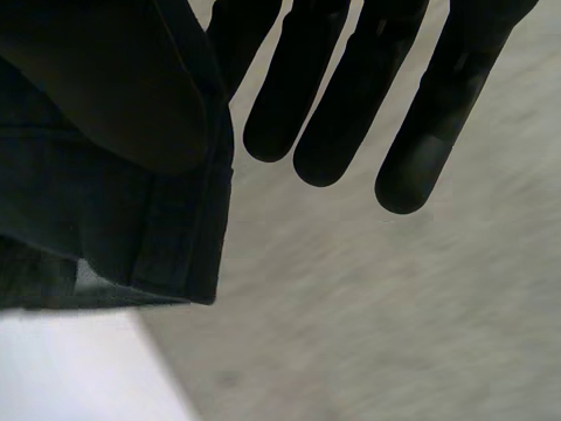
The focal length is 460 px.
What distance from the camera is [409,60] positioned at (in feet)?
2.037

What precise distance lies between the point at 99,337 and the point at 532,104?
60.8 cm

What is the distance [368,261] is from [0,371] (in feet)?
1.379

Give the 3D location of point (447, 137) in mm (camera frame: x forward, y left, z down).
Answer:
(122, -44, -19)

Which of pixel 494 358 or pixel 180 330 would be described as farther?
pixel 180 330

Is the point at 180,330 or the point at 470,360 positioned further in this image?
the point at 180,330

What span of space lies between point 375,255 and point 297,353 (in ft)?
0.533

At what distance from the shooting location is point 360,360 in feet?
1.907

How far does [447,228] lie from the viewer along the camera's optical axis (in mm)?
577

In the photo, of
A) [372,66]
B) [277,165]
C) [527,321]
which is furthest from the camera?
[277,165]

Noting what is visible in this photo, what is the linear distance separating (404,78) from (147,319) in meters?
0.495

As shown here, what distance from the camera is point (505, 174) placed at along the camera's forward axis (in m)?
0.568

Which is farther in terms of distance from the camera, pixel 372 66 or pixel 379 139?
pixel 379 139

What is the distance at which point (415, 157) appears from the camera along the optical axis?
0.121 metres

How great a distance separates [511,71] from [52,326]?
0.631 metres

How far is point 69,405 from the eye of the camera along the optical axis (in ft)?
1.489

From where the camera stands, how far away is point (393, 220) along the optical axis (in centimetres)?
59.6

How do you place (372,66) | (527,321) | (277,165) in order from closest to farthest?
(372,66)
(527,321)
(277,165)

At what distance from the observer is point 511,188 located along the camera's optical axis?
0.564 meters

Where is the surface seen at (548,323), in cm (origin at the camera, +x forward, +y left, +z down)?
(53.3, -30.3, 12.7)

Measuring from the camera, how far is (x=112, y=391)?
1.713 ft

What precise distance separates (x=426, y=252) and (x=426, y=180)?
1.582 feet

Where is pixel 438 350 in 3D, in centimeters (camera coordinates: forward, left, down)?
(55.9, -18.8, 16.6)
